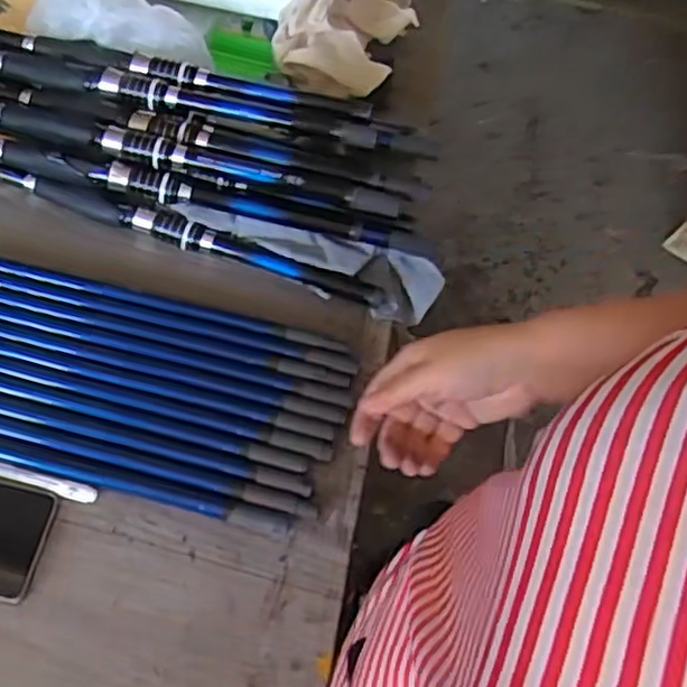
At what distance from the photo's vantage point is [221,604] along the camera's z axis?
52.7 cm

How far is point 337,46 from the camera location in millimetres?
749

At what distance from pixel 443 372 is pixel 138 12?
45.3cm

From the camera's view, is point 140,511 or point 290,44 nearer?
point 140,511

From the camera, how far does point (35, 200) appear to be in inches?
25.86

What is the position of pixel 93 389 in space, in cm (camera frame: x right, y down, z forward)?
(-19.7, 3.6, 57.1)

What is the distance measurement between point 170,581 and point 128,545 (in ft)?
0.129

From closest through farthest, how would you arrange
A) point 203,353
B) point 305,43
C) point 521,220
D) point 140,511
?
point 140,511 < point 203,353 < point 305,43 < point 521,220

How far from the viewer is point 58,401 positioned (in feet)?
1.837

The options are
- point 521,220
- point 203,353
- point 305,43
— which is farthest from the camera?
point 521,220

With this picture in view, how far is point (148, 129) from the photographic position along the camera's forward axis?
2.089 ft

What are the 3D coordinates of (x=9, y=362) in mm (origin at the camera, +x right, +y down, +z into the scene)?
(-265, 15, 568)

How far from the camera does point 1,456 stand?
53.4 cm

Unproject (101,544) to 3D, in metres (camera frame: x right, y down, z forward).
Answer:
(-0.172, 0.141, 0.526)

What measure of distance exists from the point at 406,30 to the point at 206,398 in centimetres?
51.8

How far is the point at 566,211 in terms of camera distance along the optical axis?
193.2 cm

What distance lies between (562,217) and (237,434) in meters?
1.533

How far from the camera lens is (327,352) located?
0.621 m

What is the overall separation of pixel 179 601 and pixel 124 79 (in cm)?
44.3

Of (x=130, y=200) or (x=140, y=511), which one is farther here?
(x=130, y=200)

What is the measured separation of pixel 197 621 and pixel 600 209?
1.692m

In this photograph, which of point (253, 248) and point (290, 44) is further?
point (290, 44)

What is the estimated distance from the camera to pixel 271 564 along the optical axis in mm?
544
